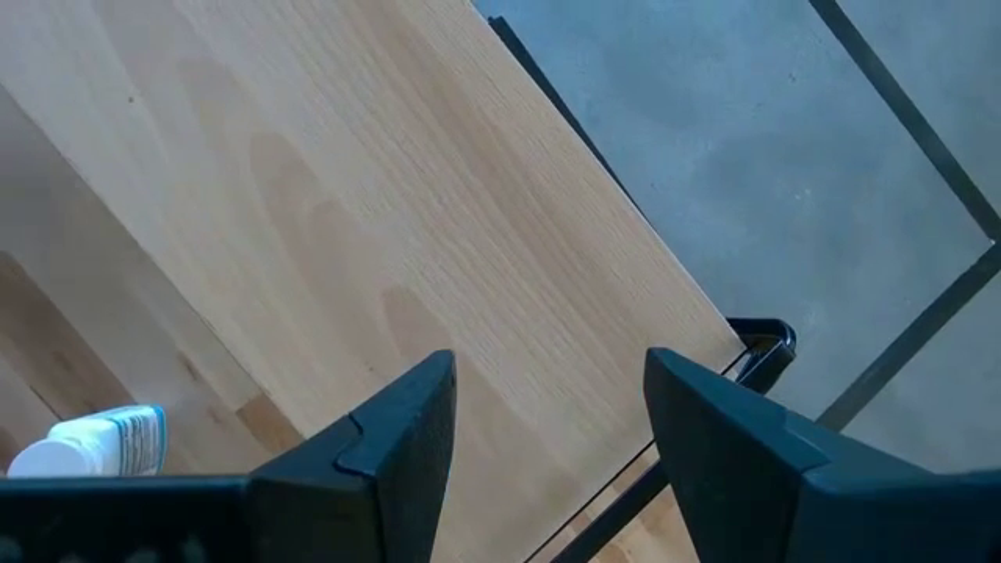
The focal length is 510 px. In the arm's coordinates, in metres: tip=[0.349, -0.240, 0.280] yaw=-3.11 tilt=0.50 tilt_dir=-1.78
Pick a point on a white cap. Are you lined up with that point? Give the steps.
White cap: pixel (60, 455)
Spot straight below the gripper: (495, 356)
Offset right in the picture ≈ -0.229 m
Offset up in the picture ≈ -0.055 m
Picture right, in the arm's axes = (cos(yaw), sin(yaw)) = (cos(-3.11), sin(-3.11)) = (-1.000, -0.032)
Picture up, in the arm's axes = (-sin(yaw), cos(yaw)) = (0.032, -1.000)
Move = offset right × picture right + offset up × picture up = -0.229 × (-1.000, -0.032) + (-0.055) × (0.032, -1.000) = (0.227, 0.062) m
Goal = tip + move = (0.349, -0.240) + (0.227, 0.062) = (0.576, -0.178) m
Distance to move = √(0.227² + 0.062²) = 0.235 m
Lined up (within 0.02 m)? 0.235 ≥ 0.02, so no
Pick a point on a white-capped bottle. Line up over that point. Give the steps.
White-capped bottle: pixel (110, 444)
Spot straight below the gripper: (495, 356)
Offset right in the picture ≈ -0.218 m
Offset up in the picture ≈ -0.053 m
Picture right, in the arm's axes = (cos(yaw), sin(yaw)) = (cos(-3.11), sin(-3.11)) = (-1.000, -0.032)
Picture up, in the arm's axes = (-sin(yaw), cos(yaw)) = (0.032, -1.000)
Move = offset right × picture right + offset up × picture up = -0.218 × (-1.000, -0.032) + (-0.053) × (0.032, -1.000) = (0.216, 0.060) m
Goal = tip + move = (0.349, -0.240) + (0.216, 0.060) = (0.565, -0.180) m
Distance to move = √(0.216² + 0.060²) = 0.224 m
Lined up before the move (within 0.02 m)? 0.224 ≥ 0.02, so no
